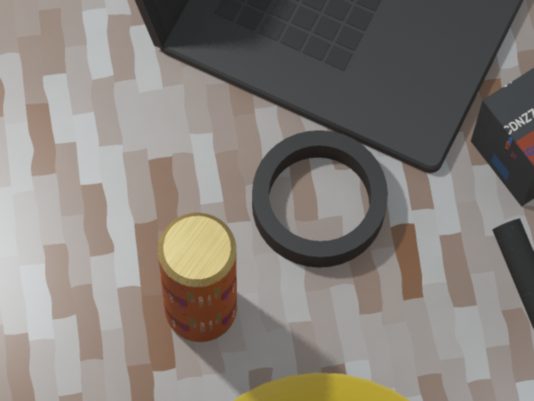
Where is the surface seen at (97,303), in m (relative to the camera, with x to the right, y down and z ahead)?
(-0.125, 0.076, 1.388)

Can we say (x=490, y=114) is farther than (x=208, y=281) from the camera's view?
Yes

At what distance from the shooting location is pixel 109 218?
1413mm

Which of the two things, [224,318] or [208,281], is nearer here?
[208,281]

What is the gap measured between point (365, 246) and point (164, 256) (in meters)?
0.20

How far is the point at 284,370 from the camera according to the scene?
4.501ft

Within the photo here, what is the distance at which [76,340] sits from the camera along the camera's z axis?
54.25 inches

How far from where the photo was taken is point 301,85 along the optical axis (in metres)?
1.44

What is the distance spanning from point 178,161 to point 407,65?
0.19 m

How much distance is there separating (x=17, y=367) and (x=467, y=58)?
0.41 metres

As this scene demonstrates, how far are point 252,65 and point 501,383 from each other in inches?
12.13

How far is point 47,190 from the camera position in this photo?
1420 millimetres

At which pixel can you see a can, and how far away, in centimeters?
[198, 276], 125.6 centimeters

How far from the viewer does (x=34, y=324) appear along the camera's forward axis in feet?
4.53

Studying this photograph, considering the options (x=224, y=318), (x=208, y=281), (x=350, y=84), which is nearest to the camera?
(x=208, y=281)

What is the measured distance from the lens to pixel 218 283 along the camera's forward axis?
1264 millimetres

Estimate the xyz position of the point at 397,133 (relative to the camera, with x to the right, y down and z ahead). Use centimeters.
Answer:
(9.9, -5.1, 142.8)

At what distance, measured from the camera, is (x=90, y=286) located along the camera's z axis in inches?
54.85
